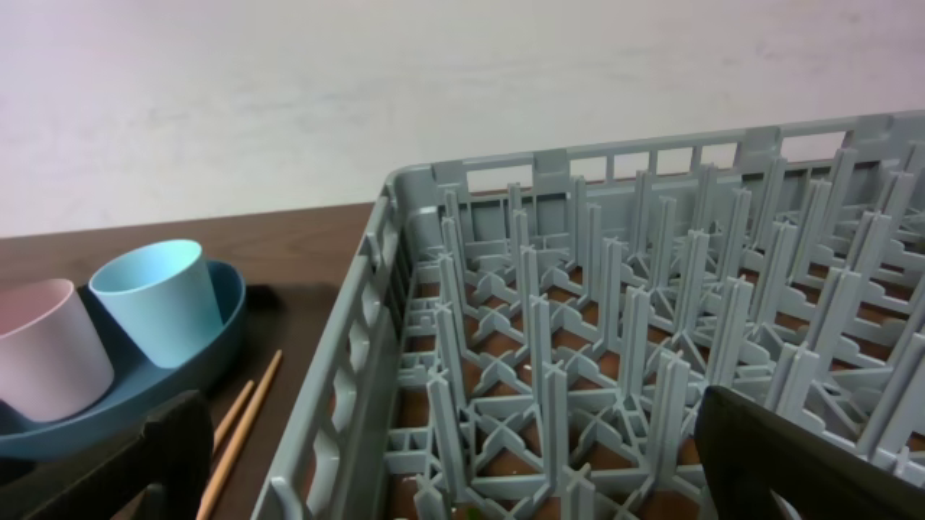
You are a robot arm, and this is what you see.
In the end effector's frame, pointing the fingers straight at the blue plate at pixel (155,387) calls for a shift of 0.19 metres to the left and 0.13 metres down.
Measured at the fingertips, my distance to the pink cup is 0.35 metres.
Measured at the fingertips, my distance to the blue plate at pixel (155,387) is 0.28 metres.
